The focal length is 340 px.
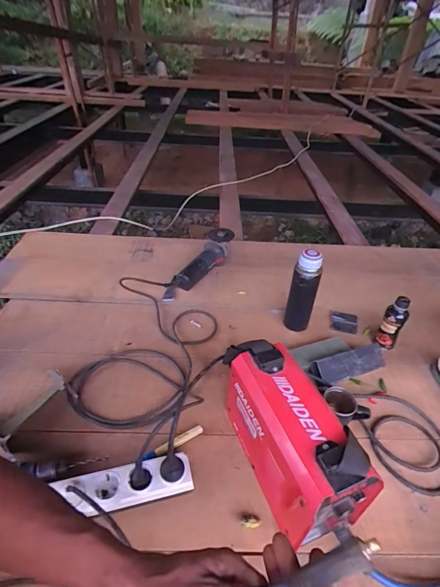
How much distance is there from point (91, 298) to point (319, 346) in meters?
0.626

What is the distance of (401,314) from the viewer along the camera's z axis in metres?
0.804

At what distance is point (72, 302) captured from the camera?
94.7 cm

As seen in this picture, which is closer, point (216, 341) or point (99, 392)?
point (99, 392)

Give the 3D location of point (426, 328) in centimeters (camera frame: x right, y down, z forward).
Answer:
(58.0, 9.9, 96.0)

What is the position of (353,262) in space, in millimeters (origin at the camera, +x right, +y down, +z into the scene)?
(460, -107, 1180)

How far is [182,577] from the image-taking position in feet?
0.923

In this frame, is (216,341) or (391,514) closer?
(391,514)

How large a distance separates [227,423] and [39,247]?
897mm

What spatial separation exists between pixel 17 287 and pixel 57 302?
0.476ft

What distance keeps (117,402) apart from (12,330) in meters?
0.355

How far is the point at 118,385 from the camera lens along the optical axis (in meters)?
0.742

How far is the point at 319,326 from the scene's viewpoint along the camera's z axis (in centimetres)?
91.7

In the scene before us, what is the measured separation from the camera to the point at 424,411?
0.738 meters

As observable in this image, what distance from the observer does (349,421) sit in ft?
2.226

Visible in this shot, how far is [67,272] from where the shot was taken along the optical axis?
3.406ft

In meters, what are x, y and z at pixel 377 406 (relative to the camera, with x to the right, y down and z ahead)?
(0.333, 0.239, 0.723)

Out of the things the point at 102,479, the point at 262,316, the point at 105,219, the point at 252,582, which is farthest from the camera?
the point at 105,219

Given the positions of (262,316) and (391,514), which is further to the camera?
(262,316)

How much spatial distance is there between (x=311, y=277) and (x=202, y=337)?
0.308m

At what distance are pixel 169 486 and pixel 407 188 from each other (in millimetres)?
1749

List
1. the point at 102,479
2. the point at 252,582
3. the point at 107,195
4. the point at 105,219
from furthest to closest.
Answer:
the point at 107,195, the point at 105,219, the point at 102,479, the point at 252,582

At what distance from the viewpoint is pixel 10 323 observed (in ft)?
2.845
